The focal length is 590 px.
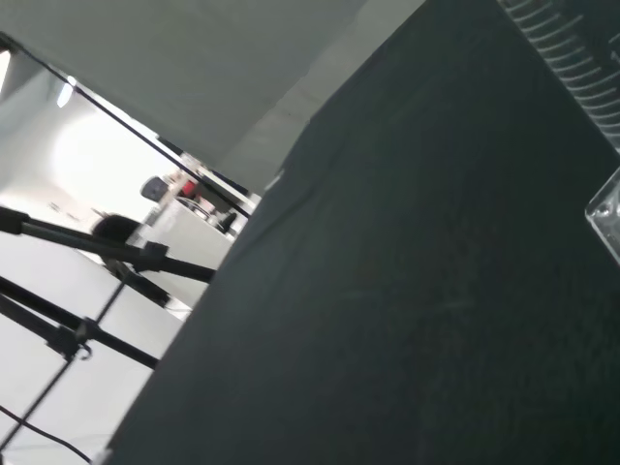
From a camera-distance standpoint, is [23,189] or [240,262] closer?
[240,262]

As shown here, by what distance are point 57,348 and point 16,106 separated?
618.5 centimetres

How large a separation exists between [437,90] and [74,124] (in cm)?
647.6

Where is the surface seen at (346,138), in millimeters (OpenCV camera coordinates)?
(34, -97, 597)

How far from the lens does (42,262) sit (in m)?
2.127

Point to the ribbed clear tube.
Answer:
[573, 57]

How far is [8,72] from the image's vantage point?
612.0 centimetres

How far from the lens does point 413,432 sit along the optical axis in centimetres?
19.9

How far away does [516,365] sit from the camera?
17.9 centimetres

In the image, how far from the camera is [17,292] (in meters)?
0.849

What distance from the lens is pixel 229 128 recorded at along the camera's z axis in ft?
6.890

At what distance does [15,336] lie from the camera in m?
1.808

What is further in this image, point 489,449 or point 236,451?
point 236,451

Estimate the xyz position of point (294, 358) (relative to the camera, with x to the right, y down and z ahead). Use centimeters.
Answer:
(-1.0, 7.0, 32.9)

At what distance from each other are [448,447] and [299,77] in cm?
175.2

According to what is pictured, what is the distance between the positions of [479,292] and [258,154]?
2.030 meters

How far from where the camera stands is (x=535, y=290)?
0.194 metres

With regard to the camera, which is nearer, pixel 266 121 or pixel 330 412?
pixel 330 412
